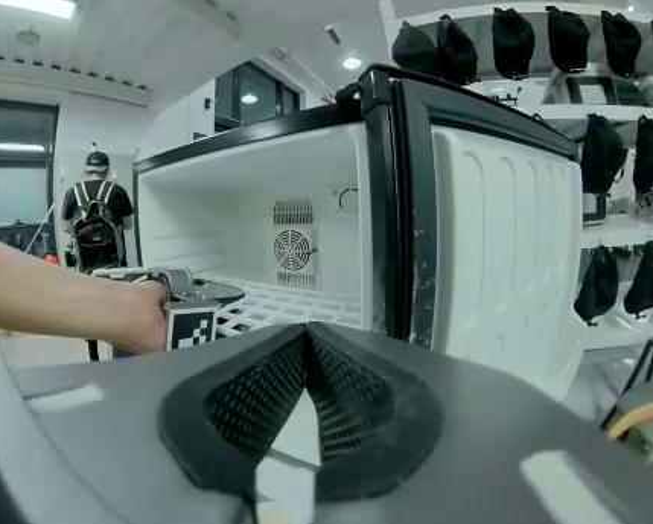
Question: How far is the spot at (478, 192) to the spot at (261, 23)?
1) 270 centimeters 2) 142 centimeters 3) 75 centimeters
Answer: 1

Question: How far is the spot at (149, 150) to the spot at (329, 204)?
1) 756 centimeters 2) 387 centimeters
Answer: 2

Question: How far is the spot at (163, 28) to the spot at (394, 143)?
1) 297 centimeters 2) 174 centimeters 3) 506 centimeters
Answer: 1

Question: What's the distance to the spot at (329, 204) from the camera position?
1) 21 centimeters 2) 31 centimeters 3) 45 centimeters 4) 15 centimeters
Answer: 3

Question: Please determine whether the spot at (149, 150) is closer to the camera than the spot at (163, 28).
1) No 2) Yes
Answer: 1

Question: For this image, determine the depth of the spot at (451, 189).
1) 29 centimeters 2) 15 centimeters
Answer: 2

